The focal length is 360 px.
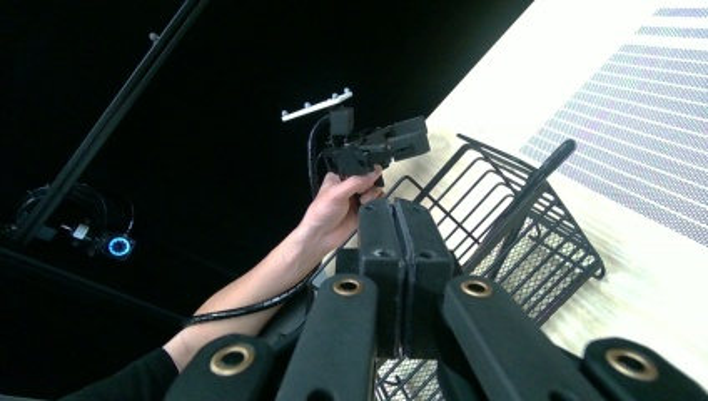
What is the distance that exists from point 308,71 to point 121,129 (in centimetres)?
53.6

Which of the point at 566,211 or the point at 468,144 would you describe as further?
the point at 468,144

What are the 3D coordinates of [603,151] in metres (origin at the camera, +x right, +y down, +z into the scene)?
(0.228, -0.045, 0.329)

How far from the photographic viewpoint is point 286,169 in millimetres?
1186

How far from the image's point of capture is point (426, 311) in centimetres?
8.1

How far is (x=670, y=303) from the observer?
0.24 metres

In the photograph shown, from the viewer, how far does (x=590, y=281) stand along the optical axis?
28.1 centimetres

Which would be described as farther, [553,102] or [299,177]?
[299,177]

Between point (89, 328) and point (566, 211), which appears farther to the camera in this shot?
point (89, 328)

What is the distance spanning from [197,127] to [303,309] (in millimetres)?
761

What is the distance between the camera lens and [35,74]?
0.82 metres

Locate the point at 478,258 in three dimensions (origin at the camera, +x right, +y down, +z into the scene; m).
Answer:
(0.072, 0.033, 0.209)

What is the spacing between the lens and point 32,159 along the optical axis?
0.89 m

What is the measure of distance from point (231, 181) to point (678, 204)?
1.08m

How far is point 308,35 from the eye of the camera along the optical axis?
3.375ft

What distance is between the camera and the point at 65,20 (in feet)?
2.62

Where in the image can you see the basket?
(510, 251)

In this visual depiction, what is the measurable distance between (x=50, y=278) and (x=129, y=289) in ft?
0.63
